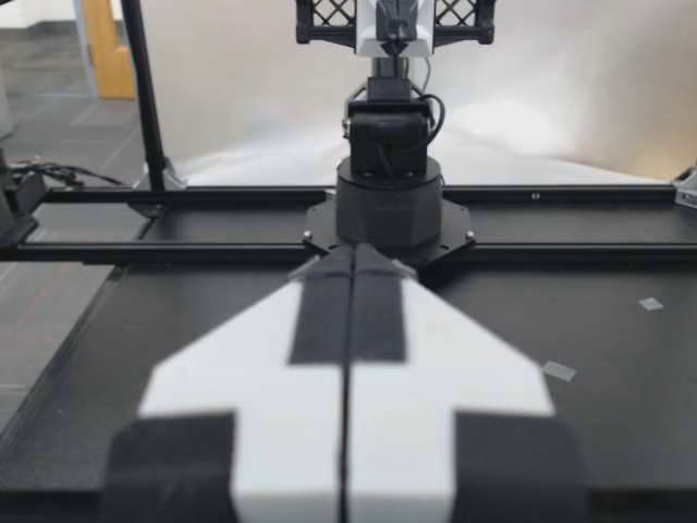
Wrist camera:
Give me the direct distance from pixel (28, 460) to pixel (66, 155). Answer in centimeters. Just the number.

304.1

Pixel (97, 95) is how far from the camera, in centimeters? Just the number.

415.8

So how far away from us is pixel (682, 245) in this picture, in centimeters? Just the number.

81.5

Tell me the distance between the camera and pixel (41, 451). Answer in centimeters. Just the number.

56.3

Tell me how far into the scene pixel (651, 303) sits, measured from the camera. Answer in centimeters. Just the number.

73.7

Quick one: depth of pixel (66, 155), in centimeters? Just the number.

331.0

distance camera pixel (28, 460)
Answer in centimeters. Just the number.

55.5

